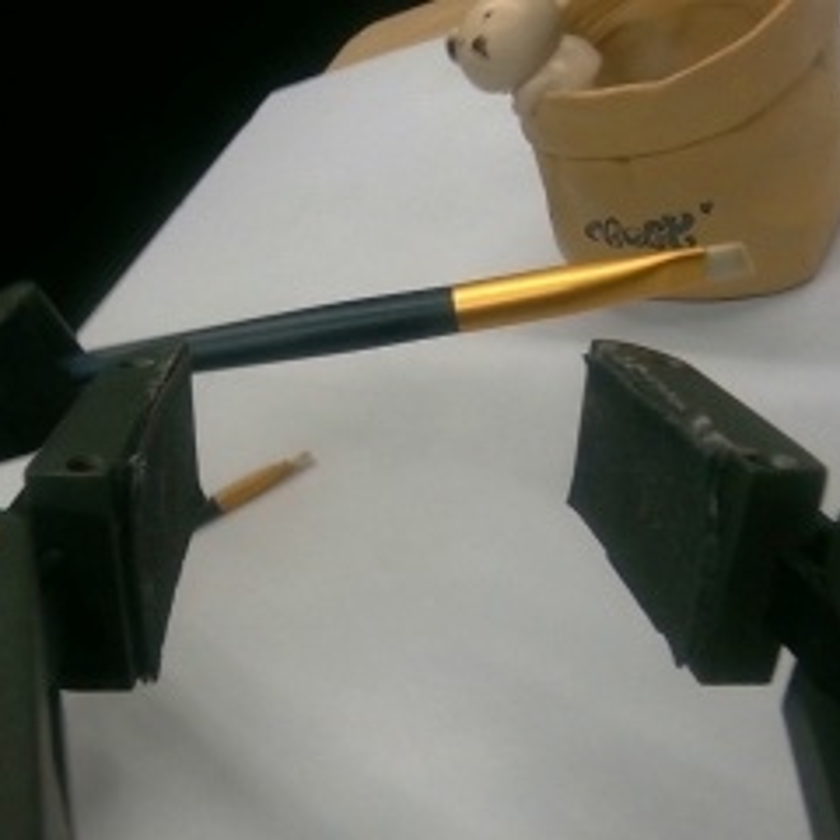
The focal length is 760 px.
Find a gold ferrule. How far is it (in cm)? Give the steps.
Pixel: (551, 292)
Endpoints: (457, 309), (702, 268)
Apparent span = √((702 - 457)² + (309 - 268)²) = 248 px
Actual span ≈ 3.7 cm
Depth = focal length × actual span / apparent span = 760 × 3.7 / 248 = 11.3 cm
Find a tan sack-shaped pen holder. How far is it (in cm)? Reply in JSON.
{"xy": [698, 152], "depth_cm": 18.3}
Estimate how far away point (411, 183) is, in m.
0.38
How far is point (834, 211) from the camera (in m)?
0.20
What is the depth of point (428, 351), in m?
0.29
